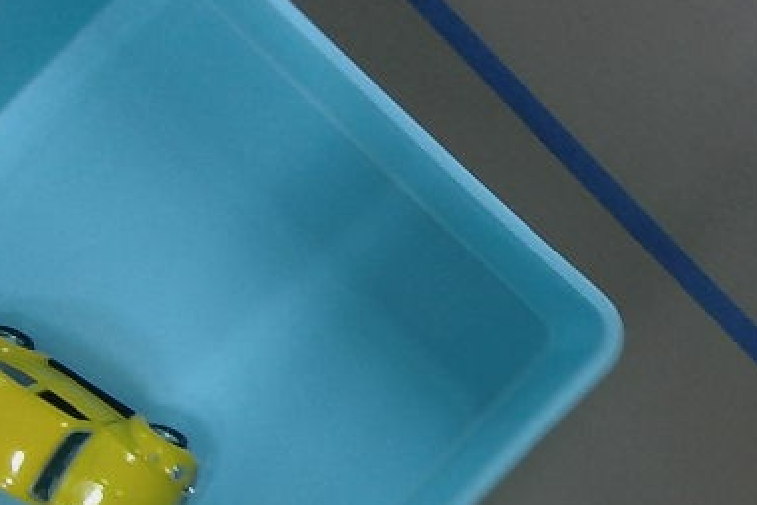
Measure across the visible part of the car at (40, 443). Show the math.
Real size ≈ 5.0 cm
Edge pixels: (8, 494), (84, 377)
Size in pixels = √((84 - 8)² + (494 - 377)²) = 140 px
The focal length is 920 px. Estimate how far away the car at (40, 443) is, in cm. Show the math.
Distance = focal length · real size / size in pixels = 920 · 5.0 / 140 = 32.9 cm
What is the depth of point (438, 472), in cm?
36.2
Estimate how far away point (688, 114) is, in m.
0.36
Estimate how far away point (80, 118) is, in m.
0.36
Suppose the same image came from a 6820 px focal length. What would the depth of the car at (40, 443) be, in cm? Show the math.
Distance = focal length · real size / size in pixels = 6820 · 5.0 / 140 = 243.6 cm
